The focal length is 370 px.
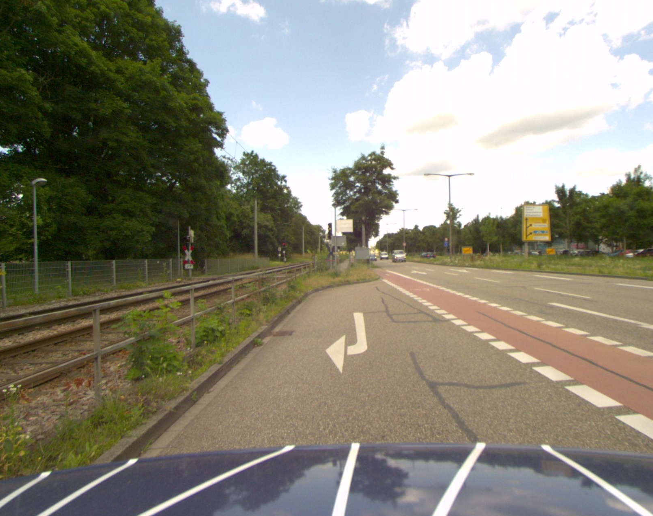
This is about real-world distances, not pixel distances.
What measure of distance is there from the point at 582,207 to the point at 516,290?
3607cm

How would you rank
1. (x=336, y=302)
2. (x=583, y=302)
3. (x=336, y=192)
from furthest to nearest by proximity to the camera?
(x=336, y=192)
(x=336, y=302)
(x=583, y=302)

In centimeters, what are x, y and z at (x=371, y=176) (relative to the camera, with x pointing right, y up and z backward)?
(497, 868, -3914)

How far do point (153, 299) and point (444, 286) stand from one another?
1206cm

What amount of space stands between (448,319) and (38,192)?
18.4 metres

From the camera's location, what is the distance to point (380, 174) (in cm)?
3992

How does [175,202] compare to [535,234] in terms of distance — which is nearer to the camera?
[175,202]

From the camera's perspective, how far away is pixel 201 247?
101ft

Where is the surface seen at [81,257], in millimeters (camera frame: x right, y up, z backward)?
(-12676, 58, -20618)

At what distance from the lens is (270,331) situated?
26.0 ft

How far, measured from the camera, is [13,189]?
16.5 meters

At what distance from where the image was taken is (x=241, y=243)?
58168 millimetres

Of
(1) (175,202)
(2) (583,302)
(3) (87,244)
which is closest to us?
(2) (583,302)

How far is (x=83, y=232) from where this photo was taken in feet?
65.9

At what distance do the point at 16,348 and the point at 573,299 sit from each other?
500 inches

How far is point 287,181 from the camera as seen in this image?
67261 mm

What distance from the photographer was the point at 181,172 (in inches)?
955

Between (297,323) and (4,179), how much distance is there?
15.4 m

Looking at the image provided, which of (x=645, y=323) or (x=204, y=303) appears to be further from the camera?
(x=204, y=303)

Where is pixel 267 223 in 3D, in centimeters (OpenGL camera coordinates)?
(-841, 512, -5636)

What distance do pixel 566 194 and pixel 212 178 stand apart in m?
38.4

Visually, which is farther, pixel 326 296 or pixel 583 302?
pixel 326 296

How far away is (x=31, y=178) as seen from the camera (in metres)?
18.0
